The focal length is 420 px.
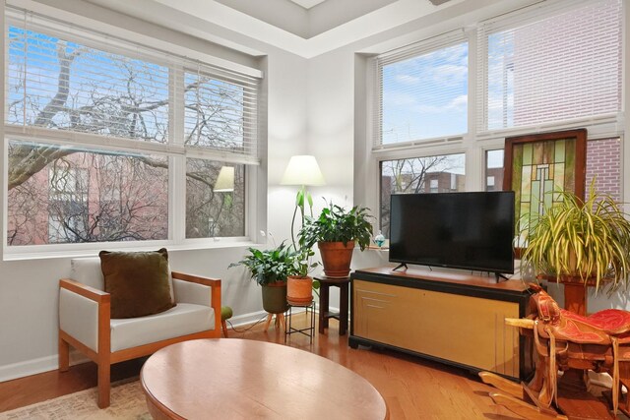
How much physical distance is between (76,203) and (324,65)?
270 centimetres

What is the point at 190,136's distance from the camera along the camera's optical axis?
3.77m

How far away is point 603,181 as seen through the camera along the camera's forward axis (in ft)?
9.30

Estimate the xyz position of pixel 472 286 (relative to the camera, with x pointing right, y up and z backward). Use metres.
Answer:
(1.04, -0.51, -2.78)

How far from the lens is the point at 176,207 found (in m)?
3.69

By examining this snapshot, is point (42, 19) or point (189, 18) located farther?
point (189, 18)

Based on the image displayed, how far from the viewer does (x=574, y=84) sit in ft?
9.80

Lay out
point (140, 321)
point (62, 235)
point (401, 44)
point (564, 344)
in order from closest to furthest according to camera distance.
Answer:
point (564, 344)
point (140, 321)
point (62, 235)
point (401, 44)

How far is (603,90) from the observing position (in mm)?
2869

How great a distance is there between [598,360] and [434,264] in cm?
127

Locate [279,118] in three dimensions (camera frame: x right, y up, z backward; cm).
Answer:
(-37, 94, -430)

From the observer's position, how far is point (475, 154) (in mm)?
3500

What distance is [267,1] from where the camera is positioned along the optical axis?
380 cm

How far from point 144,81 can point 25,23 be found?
0.86 meters

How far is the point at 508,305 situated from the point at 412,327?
27.8 inches

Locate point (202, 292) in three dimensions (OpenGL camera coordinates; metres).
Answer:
(-0.81, -0.59, -3.02)

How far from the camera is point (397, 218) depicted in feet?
11.3

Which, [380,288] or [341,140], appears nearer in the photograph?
[380,288]

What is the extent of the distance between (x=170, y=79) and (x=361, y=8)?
5.80 feet

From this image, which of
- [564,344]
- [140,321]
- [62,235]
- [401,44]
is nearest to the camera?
[564,344]

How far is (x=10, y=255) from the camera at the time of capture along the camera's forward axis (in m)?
2.85

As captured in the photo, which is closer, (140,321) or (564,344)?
(564,344)

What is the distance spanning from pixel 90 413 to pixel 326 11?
369 centimetres
